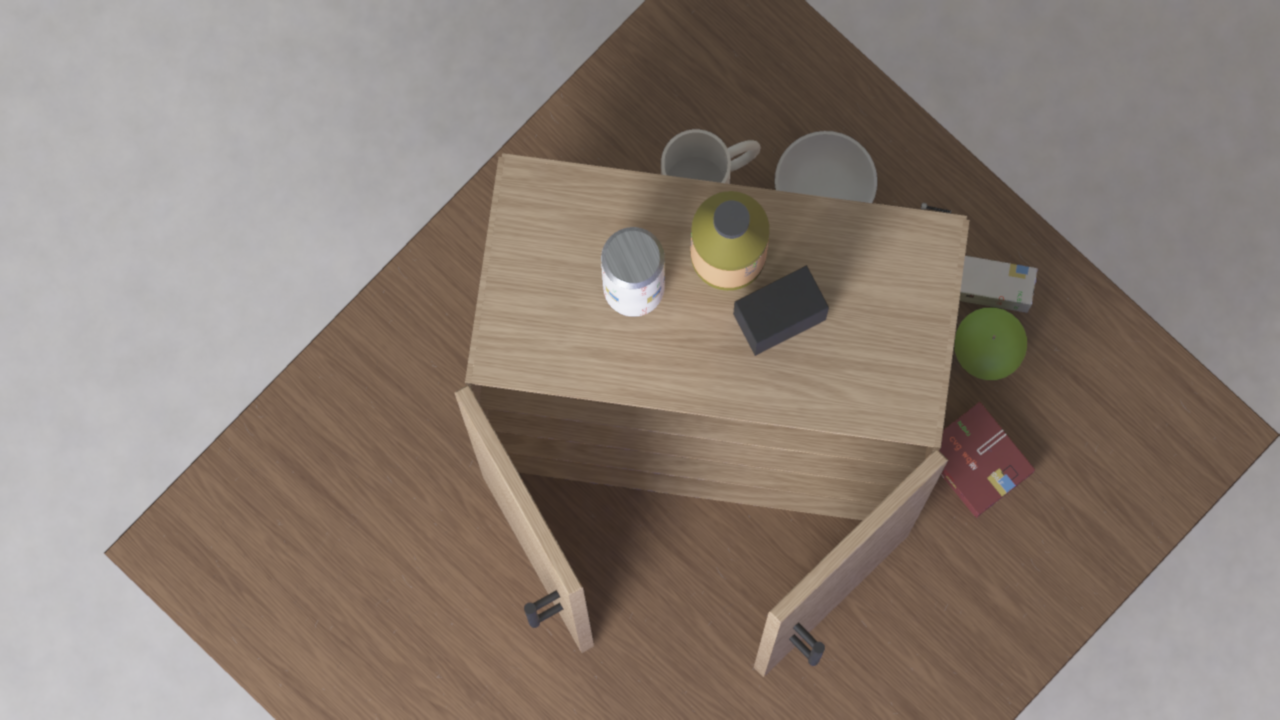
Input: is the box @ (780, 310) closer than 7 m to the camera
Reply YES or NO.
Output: YES
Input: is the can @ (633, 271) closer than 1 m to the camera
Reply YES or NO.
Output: NO
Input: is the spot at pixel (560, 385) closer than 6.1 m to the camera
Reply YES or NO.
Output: YES
